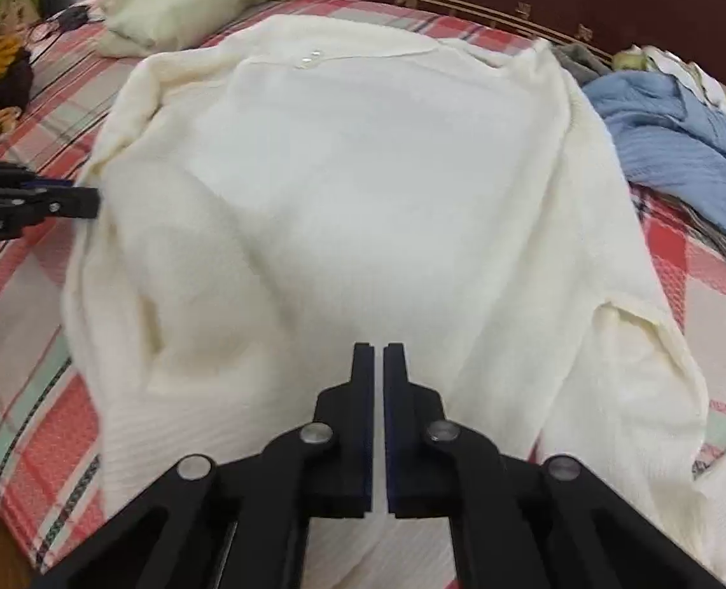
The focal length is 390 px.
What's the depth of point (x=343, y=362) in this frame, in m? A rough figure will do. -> roughly 0.15 m
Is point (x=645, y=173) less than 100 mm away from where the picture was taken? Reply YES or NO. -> NO
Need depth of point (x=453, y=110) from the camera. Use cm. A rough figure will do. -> roughly 24 cm
